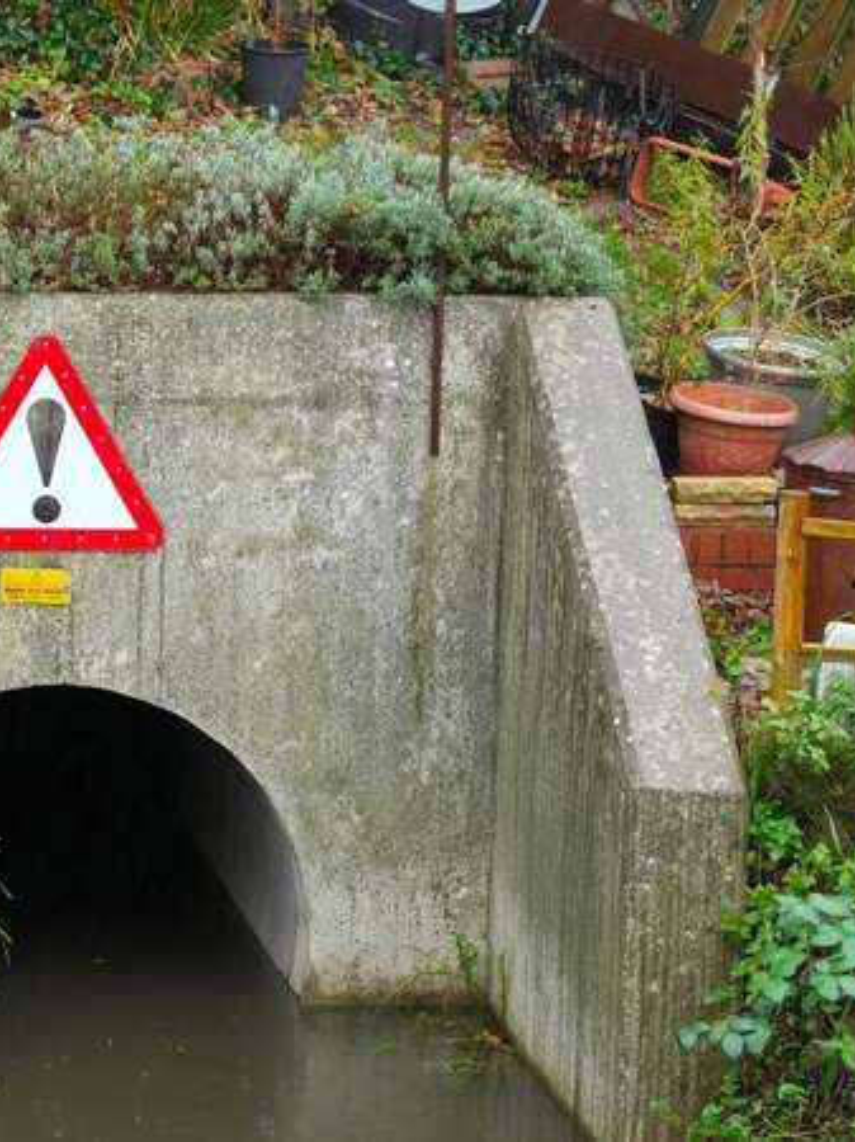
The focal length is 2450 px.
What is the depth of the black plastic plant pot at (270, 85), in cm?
1068.0
